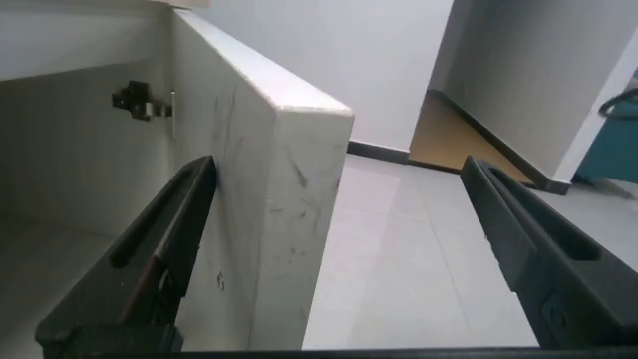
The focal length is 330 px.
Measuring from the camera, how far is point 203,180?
0.111 m
